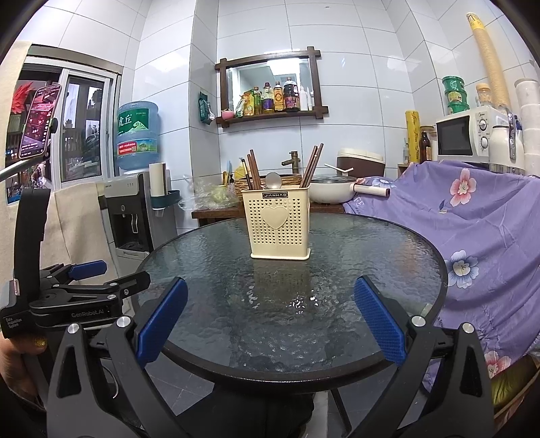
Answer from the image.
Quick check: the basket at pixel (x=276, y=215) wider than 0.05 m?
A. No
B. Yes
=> B.
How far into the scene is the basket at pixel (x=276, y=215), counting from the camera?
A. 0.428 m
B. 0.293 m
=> A.
